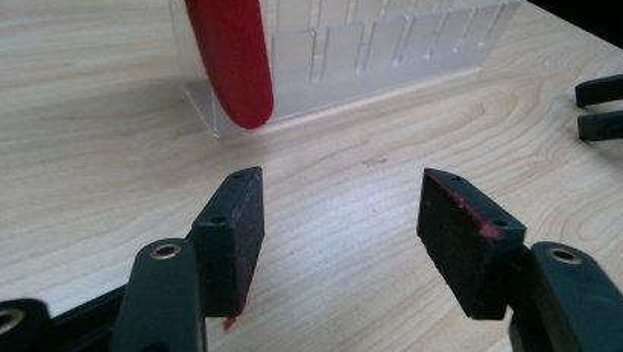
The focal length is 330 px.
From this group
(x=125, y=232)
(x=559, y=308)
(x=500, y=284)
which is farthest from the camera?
(x=125, y=232)

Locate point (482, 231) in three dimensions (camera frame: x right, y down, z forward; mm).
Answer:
(38, 12, 74)

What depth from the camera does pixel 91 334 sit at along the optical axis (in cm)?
6.1

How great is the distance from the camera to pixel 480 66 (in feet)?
1.231

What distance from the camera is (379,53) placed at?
0.887 ft

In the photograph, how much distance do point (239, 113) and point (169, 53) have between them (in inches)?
5.86

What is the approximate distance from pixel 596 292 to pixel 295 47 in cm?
20.9

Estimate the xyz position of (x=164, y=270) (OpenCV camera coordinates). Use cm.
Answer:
(-2.8, 1.8, 6.2)

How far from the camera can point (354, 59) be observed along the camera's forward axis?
0.262 meters

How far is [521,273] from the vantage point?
0.069 m

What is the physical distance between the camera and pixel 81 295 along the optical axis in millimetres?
156

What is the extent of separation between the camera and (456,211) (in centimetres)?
8.5

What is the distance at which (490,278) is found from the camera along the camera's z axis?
75 mm

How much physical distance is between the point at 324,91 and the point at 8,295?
0.745ft

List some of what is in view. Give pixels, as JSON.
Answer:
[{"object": "red cloth", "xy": [231, 56]}, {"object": "clear rack", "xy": [368, 61]}]

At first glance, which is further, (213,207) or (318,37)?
(318,37)

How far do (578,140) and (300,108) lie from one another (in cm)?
27.4

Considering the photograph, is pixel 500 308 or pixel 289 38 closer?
pixel 500 308
